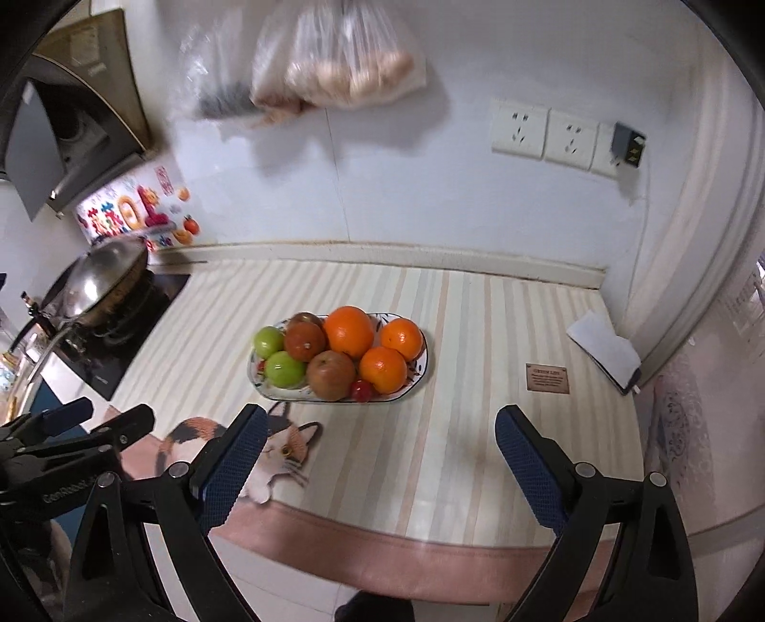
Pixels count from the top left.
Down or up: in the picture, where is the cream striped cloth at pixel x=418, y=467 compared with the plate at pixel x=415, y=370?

down

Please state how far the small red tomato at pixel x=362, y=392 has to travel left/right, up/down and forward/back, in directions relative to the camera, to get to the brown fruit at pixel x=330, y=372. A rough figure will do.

left: 4 cm / up: 3 cm / back: 1 cm

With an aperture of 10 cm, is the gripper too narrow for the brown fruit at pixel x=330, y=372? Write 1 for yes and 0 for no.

0

